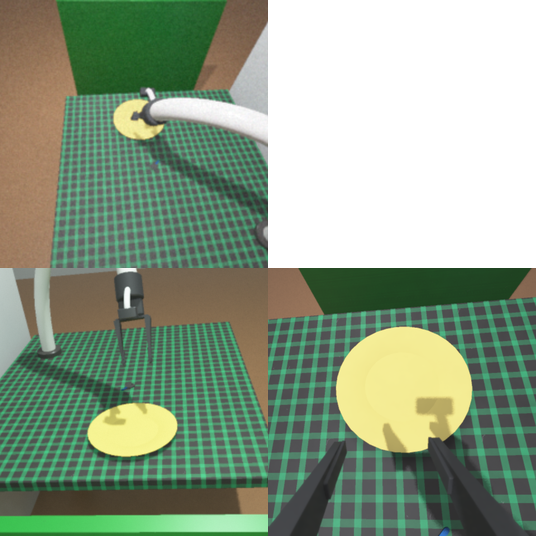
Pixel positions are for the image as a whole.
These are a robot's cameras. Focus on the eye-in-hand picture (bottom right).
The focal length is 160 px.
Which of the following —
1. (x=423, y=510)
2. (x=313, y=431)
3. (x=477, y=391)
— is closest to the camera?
(x=423, y=510)

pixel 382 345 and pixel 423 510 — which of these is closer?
pixel 423 510

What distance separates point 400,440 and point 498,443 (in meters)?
0.146

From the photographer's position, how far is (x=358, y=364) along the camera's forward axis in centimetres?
27.2

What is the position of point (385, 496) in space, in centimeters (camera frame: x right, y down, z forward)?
(-2.4, 13.6, 22.5)

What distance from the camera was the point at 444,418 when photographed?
248mm

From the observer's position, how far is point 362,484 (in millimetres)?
228

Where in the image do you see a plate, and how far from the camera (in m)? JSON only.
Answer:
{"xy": [404, 389], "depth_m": 0.268}

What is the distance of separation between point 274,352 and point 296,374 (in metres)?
0.073

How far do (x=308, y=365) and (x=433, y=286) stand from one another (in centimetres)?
60.9

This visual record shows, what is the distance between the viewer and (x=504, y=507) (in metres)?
0.227

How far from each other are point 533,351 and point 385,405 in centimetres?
27.4

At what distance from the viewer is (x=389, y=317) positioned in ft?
1.033

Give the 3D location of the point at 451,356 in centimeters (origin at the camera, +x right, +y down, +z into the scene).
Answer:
(8.2, -7.8, 27.7)

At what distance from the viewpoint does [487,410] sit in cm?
26.5

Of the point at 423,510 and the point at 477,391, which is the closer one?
the point at 423,510

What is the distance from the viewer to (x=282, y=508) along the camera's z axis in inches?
8.48

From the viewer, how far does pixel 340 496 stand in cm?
22.3
